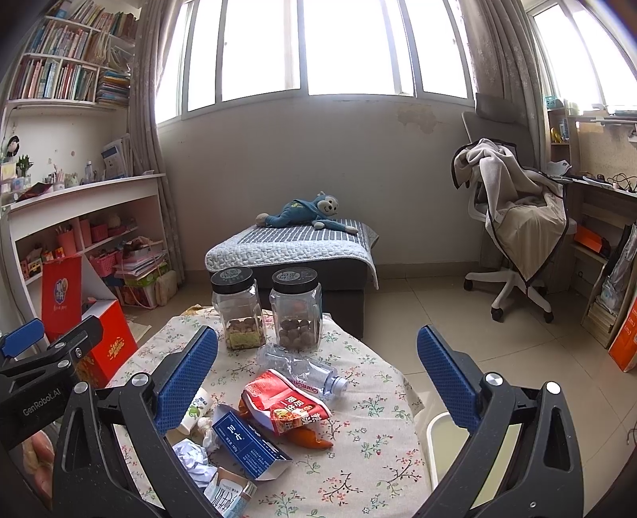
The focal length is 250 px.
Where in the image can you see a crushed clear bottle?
(303,369)

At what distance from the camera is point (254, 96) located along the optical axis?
1104mm

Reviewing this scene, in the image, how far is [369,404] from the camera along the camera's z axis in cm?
35.1

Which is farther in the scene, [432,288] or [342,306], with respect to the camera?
[432,288]

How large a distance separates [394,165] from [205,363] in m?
1.314

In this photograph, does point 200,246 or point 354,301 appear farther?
point 200,246

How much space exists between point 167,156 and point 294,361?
146.8cm

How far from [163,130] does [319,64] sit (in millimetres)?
1029

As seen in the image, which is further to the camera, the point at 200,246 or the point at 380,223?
the point at 200,246

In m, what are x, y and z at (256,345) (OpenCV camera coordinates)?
(-0.135, 0.185, 0.507)

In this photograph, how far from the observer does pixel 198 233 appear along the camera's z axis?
1.379m

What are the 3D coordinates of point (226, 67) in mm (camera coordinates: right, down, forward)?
(-552, -1157, 1062)

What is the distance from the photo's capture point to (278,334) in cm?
49.7

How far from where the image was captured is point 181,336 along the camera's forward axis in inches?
21.09

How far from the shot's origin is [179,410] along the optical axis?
0.070m

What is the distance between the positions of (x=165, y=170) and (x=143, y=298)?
2.585ft

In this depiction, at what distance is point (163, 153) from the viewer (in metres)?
1.212

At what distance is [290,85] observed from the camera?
111.5 centimetres

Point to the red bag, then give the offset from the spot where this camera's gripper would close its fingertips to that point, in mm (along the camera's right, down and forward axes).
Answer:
[288, 401], offset (-48, 179, 204)

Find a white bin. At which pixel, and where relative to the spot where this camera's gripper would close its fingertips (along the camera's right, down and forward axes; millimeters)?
(446, 446), offset (241, 316, 189)
